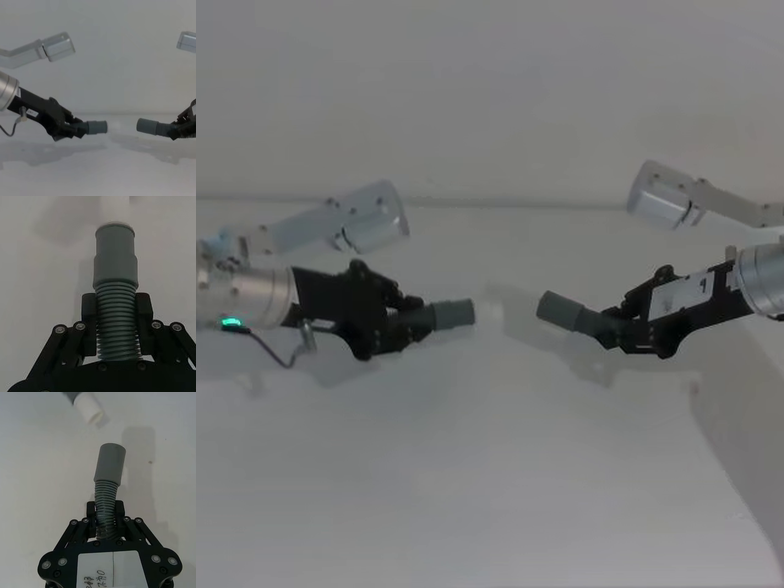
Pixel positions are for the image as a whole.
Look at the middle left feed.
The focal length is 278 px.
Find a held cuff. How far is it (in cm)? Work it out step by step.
Position in the image: (115, 252)
Edge pixels: (94, 256), (135, 255)
Size in pixels = sqrt((135 - 94)**2 + (256 - 255)**2) = 41 px
Physical size ~ 2.4 cm
Depth = focal length * physical size / size in pixels = 278 * 2.4 / 41 = 16.3 cm
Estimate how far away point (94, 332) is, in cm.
14.5
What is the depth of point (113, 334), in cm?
14.7
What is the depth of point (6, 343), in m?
0.181
